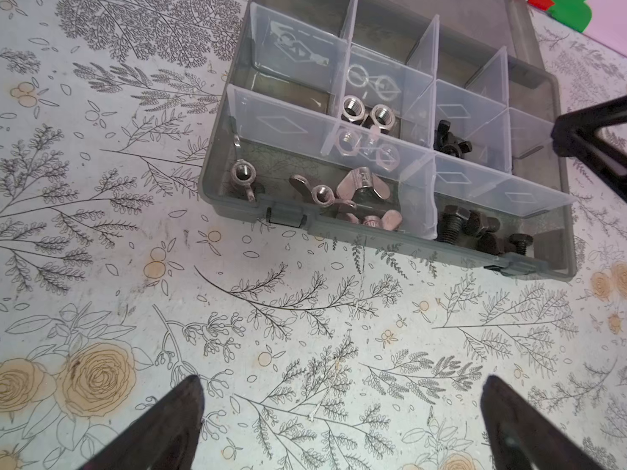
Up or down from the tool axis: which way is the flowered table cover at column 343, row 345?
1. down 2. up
1

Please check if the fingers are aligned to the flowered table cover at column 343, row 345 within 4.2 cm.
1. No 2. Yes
1

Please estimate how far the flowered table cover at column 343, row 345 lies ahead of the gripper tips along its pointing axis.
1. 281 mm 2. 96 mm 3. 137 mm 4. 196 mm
2

